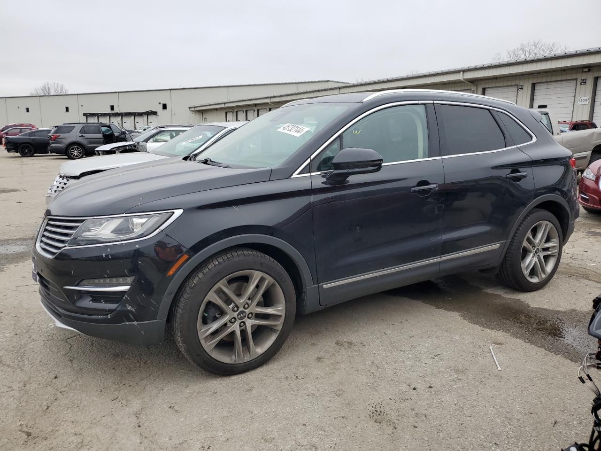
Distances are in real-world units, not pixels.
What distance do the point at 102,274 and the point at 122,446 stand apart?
0.89 meters

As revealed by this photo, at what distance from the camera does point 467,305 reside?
13.3 feet

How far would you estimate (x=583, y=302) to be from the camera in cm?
412

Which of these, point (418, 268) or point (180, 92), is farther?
point (180, 92)

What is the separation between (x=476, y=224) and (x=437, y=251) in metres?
0.46

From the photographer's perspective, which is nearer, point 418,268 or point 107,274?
point 107,274

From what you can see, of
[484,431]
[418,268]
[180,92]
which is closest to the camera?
[484,431]

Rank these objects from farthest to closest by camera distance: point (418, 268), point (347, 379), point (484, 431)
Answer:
point (418, 268) → point (347, 379) → point (484, 431)

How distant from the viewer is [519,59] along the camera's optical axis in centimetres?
1955

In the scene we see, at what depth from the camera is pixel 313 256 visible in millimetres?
3053

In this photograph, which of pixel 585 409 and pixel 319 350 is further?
pixel 319 350

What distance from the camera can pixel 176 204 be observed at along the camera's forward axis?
267cm

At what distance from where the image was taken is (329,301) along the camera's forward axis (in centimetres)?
322

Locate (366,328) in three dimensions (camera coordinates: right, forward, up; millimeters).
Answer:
(516, 3588, -796)

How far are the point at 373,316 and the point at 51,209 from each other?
2502 millimetres

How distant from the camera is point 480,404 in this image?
2602 millimetres

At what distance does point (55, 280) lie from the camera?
8.78ft

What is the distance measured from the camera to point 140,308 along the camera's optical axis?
2.59m

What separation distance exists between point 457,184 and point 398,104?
2.55 ft

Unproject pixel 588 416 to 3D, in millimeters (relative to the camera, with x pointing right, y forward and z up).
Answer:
(1550, 2492, -1029)

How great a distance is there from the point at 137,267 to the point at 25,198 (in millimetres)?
9078

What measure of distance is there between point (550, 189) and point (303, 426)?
317cm

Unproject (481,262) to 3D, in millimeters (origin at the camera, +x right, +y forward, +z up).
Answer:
(1544, 3934, -314)
